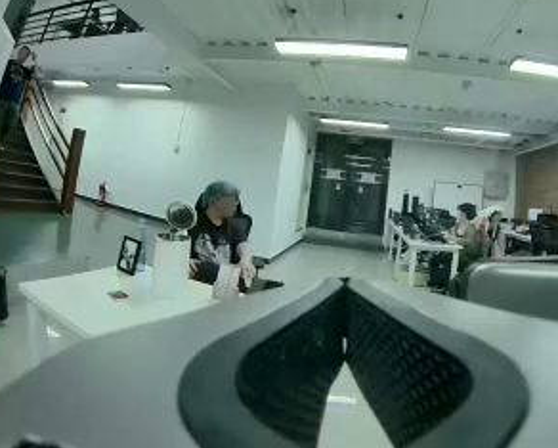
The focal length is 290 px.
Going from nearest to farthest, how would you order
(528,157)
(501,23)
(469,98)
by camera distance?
(501,23), (469,98), (528,157)

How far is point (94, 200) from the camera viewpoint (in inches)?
217.61

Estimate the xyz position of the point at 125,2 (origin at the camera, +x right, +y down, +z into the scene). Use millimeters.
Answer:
(-1574, -1922, 2127)

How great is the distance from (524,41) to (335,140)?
369.1 cm

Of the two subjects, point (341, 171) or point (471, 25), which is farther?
point (341, 171)

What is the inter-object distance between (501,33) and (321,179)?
3.869m

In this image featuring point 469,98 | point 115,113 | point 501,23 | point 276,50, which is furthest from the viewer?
point 115,113

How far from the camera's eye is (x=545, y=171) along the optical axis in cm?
379.6

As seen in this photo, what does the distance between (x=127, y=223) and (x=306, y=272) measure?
9.681ft

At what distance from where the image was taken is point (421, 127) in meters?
4.361

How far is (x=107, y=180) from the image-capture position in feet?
17.551

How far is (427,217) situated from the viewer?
3079 mm

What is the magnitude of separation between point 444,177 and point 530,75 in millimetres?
2437

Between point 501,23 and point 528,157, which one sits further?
point 528,157

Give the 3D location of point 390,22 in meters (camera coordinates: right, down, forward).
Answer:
(0.989, -1.837, 2.078)

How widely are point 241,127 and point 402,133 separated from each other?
280.3 cm

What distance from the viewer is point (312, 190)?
5.378m

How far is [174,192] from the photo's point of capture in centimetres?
498.0

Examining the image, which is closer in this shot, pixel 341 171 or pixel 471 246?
pixel 471 246

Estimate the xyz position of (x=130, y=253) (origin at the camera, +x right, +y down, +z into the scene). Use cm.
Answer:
(-64.7, 14.9, 128.3)

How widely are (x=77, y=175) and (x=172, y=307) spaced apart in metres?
4.224

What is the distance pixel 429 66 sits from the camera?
251.4 centimetres

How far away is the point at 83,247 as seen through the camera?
10.317 feet
